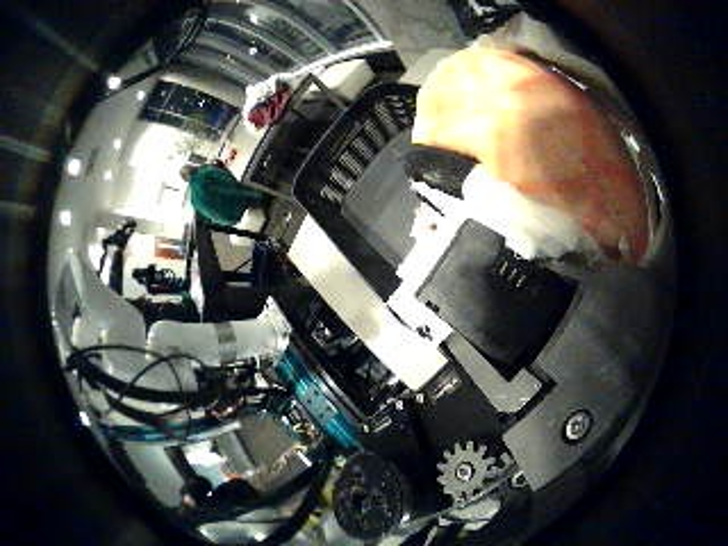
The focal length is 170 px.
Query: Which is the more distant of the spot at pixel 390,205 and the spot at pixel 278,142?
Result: spot at pixel 278,142
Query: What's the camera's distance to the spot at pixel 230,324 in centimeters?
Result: 34.7
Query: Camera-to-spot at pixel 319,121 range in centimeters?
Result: 160.6
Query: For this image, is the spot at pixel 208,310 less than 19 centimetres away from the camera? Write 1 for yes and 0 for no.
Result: 0
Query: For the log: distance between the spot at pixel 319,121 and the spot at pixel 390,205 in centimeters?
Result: 213.1
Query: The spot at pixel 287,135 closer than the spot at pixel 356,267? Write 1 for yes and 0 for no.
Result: 0
